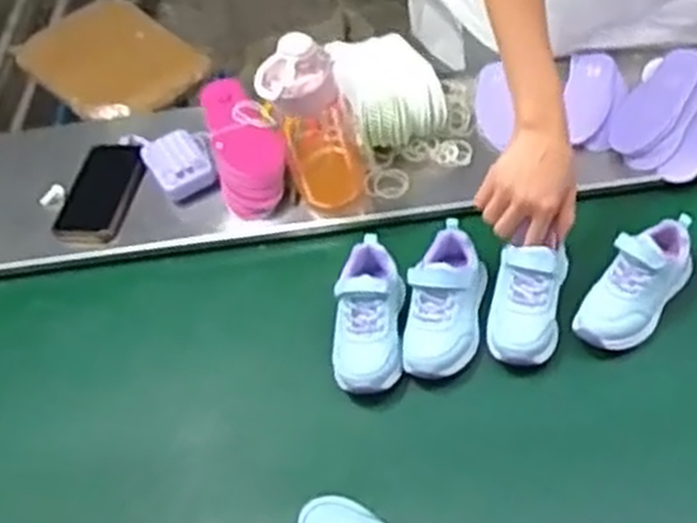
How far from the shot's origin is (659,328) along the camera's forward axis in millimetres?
918

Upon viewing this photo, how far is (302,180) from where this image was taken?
3.565ft

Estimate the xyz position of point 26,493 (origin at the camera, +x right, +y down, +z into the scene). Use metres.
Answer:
(-0.420, 0.311, 1.260)

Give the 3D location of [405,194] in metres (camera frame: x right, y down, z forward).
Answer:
(0.070, -0.077, 1.083)

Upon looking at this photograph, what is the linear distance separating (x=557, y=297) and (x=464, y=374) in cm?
12.8

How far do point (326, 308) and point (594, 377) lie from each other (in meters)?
0.29

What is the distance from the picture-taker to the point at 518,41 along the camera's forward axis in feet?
2.90

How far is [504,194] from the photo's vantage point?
35.66 inches

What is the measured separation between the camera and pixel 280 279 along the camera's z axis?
3.405ft

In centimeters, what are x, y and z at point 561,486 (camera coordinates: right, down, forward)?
(20.5, 21.6, 83.8)

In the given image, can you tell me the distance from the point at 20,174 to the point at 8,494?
0.47m

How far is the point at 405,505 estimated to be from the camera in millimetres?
837

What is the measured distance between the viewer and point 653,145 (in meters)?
1.03

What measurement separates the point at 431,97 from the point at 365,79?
95 mm

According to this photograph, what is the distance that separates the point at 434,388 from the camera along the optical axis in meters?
0.92

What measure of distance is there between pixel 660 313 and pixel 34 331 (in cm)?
73.1

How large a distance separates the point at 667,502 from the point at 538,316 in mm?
222

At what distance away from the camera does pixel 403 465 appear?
2.871ft
